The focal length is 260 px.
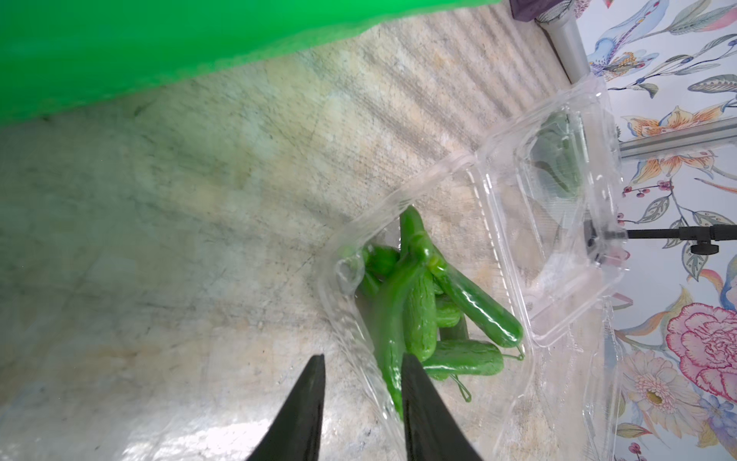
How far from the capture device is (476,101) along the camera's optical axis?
10.94 inches

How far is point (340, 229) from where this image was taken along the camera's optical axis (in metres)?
0.165

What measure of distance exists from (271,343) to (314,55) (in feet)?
0.524

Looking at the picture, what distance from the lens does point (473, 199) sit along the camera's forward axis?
0.264 metres

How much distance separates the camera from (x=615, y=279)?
60.7 cm

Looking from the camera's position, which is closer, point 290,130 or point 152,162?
point 152,162

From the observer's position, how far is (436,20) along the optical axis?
0.791 feet

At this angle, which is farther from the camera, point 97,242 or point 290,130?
point 290,130

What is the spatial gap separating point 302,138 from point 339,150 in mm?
25

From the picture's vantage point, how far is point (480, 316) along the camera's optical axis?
0.535 feet

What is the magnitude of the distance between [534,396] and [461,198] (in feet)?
0.889

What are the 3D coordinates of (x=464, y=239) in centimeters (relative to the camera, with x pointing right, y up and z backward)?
(9.6, -1.3, -25.0)

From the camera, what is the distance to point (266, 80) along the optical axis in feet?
0.465

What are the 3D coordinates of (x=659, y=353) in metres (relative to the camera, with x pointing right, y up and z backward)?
(0.623, -0.255, -0.544)

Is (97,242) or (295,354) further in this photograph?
(295,354)

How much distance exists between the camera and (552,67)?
438 mm

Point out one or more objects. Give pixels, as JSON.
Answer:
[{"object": "open clear thin-plastic clamshell container", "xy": [566, 279]}]

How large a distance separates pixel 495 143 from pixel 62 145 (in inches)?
13.20
